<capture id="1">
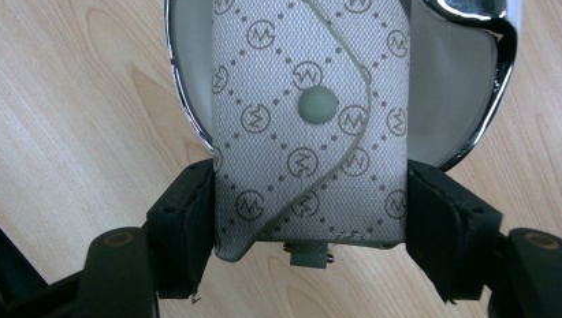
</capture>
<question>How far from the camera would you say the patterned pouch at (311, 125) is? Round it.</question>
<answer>The camera is 7 cm from the patterned pouch at (311, 125).</answer>
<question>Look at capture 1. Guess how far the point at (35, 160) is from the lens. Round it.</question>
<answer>Close to 19 cm.</answer>
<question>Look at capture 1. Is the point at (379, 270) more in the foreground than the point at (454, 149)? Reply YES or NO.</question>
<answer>NO</answer>
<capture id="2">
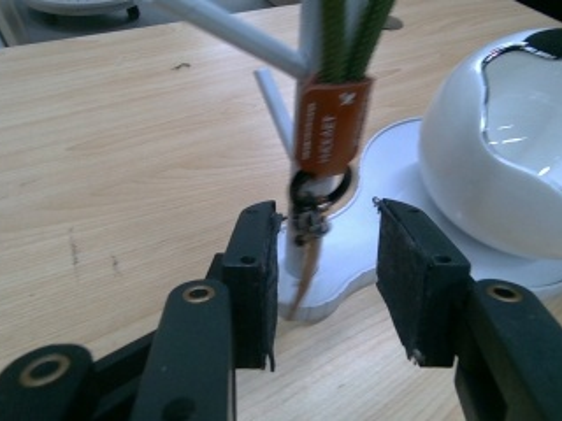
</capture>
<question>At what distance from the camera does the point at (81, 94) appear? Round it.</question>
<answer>Estimated at 34 cm.</answer>
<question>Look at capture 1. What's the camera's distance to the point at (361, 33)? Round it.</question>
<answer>The camera is 7 cm from the point at (361, 33).</answer>
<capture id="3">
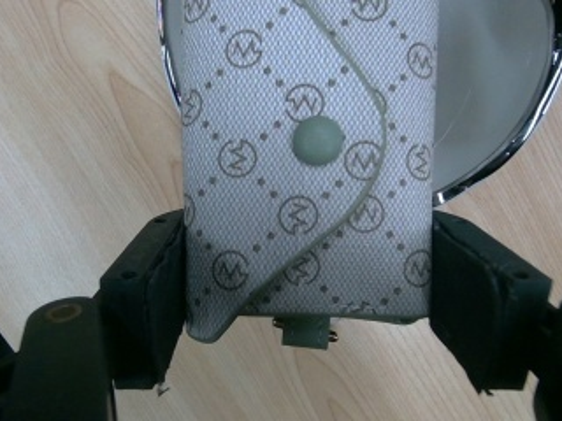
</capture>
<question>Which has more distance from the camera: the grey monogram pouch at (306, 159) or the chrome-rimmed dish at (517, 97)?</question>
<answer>Farther: the chrome-rimmed dish</answer>
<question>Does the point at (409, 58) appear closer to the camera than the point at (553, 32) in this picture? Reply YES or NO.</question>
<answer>YES</answer>
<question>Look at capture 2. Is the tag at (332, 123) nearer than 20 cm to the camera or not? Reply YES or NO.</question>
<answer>YES</answer>
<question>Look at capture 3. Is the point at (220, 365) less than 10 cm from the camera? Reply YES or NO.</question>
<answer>NO</answer>
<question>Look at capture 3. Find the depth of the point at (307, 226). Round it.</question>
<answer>8 cm, roughly.</answer>
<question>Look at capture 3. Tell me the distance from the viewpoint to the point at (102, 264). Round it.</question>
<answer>Somewhere near 21 cm.</answer>
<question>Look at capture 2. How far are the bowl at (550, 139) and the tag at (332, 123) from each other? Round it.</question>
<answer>Roughly 23 cm in a straight line.</answer>
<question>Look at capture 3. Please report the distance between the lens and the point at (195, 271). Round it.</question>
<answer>That's 8 cm.</answer>
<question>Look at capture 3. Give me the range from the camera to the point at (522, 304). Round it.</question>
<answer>Roughly 7 cm.</answer>
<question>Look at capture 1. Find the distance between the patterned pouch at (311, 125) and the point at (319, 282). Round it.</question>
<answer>My estimate is 18 cm.</answer>
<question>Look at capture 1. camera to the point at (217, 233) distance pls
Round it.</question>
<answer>Its depth is about 8 cm.</answer>
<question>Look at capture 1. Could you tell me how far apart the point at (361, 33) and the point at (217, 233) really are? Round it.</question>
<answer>Best guess: 7 cm.</answer>
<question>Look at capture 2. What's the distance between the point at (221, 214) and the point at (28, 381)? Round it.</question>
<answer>20 cm</answer>
